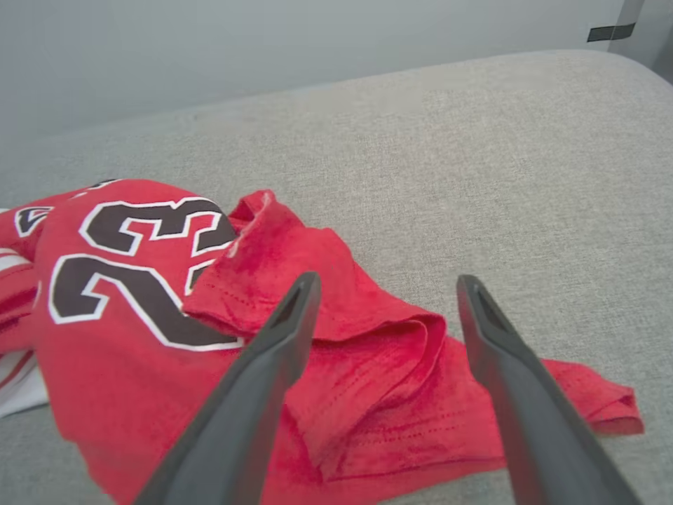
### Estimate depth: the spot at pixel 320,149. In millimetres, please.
276 mm.

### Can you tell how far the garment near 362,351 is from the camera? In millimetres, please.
141 mm.

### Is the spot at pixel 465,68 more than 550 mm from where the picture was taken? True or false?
False.

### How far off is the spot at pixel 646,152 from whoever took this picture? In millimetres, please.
216 mm.

